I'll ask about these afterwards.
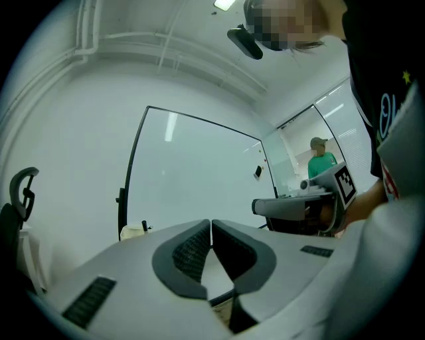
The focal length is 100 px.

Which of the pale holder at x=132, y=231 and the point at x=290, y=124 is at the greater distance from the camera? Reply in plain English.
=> My answer is the point at x=290, y=124.
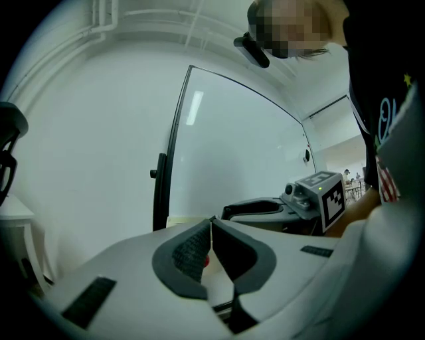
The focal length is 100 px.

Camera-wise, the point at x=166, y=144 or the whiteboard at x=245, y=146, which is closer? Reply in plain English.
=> Going with the point at x=166, y=144.
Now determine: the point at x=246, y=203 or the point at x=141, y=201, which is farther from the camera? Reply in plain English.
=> That's the point at x=141, y=201.
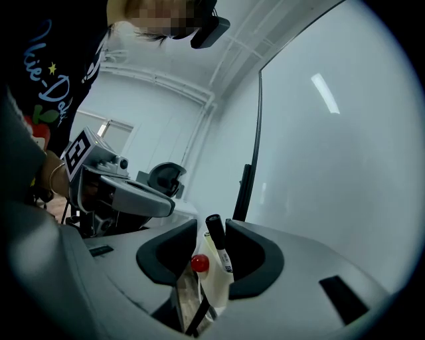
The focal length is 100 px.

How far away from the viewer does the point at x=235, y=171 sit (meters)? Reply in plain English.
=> It's 0.865 m away.
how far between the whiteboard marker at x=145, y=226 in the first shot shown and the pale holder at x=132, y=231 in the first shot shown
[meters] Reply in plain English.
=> About 0.098 m apart.
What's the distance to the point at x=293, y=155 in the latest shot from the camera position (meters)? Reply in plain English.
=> About 0.161 m.
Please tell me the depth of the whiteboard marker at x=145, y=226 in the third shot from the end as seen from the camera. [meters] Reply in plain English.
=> Close to 0.254 m.
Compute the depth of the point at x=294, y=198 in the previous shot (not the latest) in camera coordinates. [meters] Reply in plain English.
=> 0.136 m, roughly.
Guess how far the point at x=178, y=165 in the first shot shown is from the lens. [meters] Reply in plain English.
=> Its depth is about 0.505 m.
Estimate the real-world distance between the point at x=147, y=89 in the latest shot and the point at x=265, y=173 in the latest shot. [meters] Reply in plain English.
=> Around 2.652 m.
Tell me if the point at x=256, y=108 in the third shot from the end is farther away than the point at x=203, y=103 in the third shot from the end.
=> Yep.
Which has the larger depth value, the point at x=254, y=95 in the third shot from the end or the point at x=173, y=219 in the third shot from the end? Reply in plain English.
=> Probably the point at x=254, y=95 in the third shot from the end.
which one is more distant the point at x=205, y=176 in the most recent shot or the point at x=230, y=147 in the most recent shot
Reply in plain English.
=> That would be the point at x=205, y=176 in the most recent shot.
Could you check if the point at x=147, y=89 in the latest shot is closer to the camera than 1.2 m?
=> Nope.
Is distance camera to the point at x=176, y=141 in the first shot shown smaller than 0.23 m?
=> Nope.
